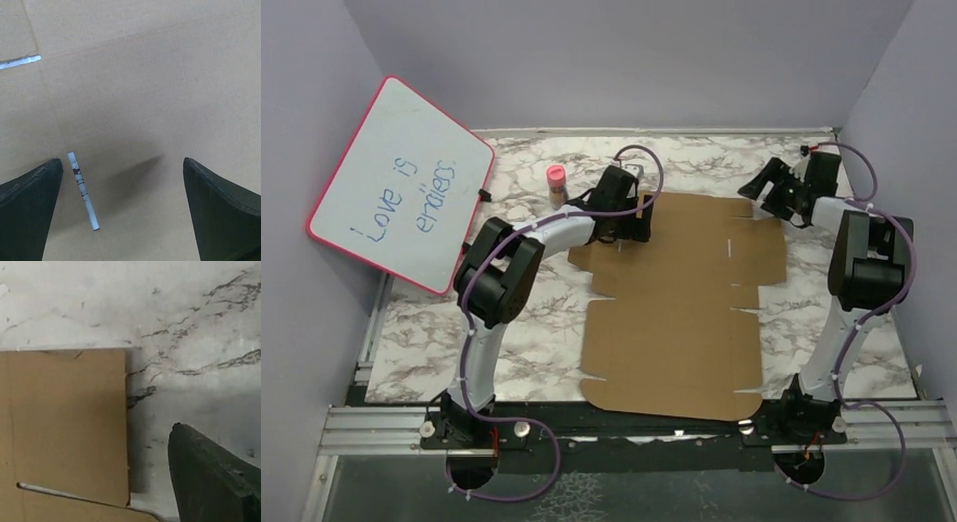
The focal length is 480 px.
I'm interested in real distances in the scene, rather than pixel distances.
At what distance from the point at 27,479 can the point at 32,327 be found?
0.213 feet

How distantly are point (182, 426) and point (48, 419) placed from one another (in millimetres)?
72

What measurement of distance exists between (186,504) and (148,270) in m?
0.08

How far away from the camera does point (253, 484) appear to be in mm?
96

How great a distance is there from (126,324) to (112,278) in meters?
0.02

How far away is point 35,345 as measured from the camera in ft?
0.64

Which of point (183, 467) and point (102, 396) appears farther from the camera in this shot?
point (102, 396)

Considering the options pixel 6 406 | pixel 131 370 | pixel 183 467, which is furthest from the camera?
pixel 6 406

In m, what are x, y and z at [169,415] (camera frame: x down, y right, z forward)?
(0.008, 0.013, 0.170)

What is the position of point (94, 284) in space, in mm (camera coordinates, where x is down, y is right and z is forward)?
(-40, -14, 178)

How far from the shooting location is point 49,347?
0.19 m

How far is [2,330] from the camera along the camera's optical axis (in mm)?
202

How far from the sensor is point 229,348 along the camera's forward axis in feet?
0.52

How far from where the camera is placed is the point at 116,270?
0.567 feet

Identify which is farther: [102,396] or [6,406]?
[6,406]

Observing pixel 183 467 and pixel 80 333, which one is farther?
pixel 80 333

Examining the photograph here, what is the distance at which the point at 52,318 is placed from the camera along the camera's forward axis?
0.19 metres

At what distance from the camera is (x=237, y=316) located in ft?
0.51

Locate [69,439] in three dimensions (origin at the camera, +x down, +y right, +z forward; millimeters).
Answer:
(19, -25, 191)

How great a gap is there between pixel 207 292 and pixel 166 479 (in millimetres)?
66

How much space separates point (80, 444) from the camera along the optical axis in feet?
0.62

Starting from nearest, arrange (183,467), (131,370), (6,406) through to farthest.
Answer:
(183,467) < (131,370) < (6,406)
